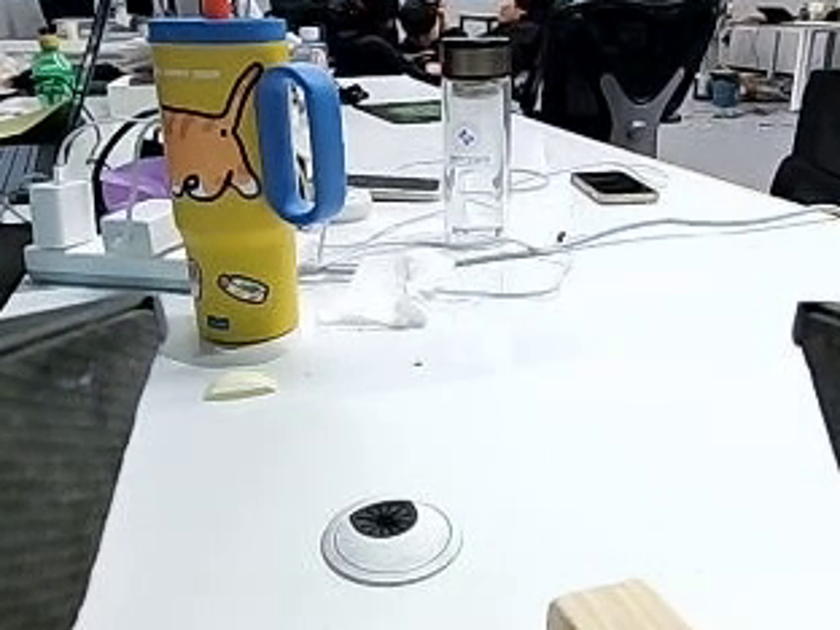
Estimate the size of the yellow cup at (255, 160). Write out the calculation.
Real size ≈ 20.7 cm
Opposite edges: (237, 20), (279, 335)
Size in pixels = √((279 - 237)² + (335 - 20)²) = 318 px
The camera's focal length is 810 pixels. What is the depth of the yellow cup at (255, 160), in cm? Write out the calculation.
Depth = focal length × real size / size in pixels = 810 × 20.7 / 318 = 52.7 cm
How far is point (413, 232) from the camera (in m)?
0.804
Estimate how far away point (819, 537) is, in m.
0.353
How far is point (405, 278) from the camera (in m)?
0.654
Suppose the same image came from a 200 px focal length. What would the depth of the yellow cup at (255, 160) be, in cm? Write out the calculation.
Depth = focal length × real size / size in pixels = 200 × 20.7 / 318 = 13.0 cm
